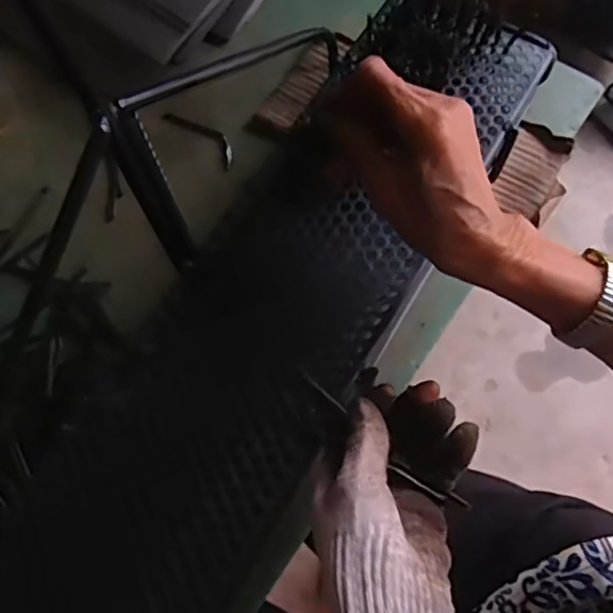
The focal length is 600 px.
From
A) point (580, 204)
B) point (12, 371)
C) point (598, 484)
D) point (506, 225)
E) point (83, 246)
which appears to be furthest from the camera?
point (580, 204)

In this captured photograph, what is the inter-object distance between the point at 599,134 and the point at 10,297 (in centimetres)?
117.1

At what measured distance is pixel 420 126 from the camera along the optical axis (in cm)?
30.4

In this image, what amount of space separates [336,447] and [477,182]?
17.1 centimetres

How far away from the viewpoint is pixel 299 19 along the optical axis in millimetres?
607

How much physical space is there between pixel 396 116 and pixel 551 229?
983 mm

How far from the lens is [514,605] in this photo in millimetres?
437

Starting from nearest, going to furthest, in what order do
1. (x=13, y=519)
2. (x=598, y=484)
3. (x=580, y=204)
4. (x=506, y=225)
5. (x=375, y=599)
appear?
(x=375, y=599) < (x=506, y=225) < (x=13, y=519) < (x=598, y=484) < (x=580, y=204)

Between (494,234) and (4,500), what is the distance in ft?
1.223

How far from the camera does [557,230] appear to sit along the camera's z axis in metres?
1.175

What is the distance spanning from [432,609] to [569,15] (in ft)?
4.481

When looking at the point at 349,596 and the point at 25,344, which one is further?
the point at 25,344

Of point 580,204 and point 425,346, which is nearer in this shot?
point 425,346

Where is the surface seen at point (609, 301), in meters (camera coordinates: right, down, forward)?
(0.167, -0.003, 0.329)

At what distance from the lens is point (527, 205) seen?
0.513 metres

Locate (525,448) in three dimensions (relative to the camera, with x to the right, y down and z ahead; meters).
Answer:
(0.379, 0.246, 1.032)

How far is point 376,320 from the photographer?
15.26 inches

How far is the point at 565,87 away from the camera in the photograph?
0.558m

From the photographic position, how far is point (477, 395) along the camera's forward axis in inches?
41.16

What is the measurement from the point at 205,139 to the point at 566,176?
0.888 meters

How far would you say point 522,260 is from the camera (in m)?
0.331

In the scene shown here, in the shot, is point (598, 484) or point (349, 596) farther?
point (598, 484)

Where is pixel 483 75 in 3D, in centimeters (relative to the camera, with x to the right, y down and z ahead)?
(13.9, -18.2, 46.7)
